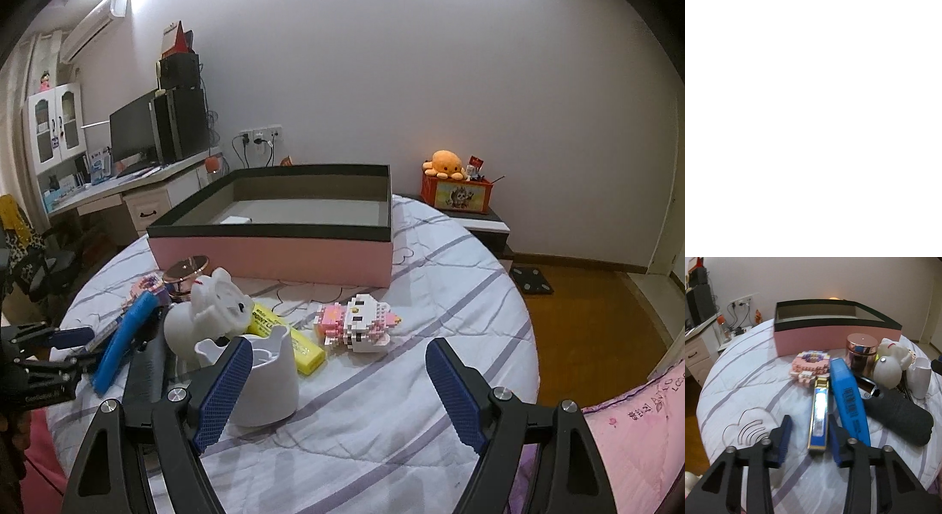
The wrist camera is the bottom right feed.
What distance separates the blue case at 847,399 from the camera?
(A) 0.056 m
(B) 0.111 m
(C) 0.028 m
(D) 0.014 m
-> B
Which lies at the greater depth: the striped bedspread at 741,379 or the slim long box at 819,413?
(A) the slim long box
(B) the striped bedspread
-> B
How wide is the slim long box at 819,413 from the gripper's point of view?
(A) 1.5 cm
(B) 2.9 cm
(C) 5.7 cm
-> A
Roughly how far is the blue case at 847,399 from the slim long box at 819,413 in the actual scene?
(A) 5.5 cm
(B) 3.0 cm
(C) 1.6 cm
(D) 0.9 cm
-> B
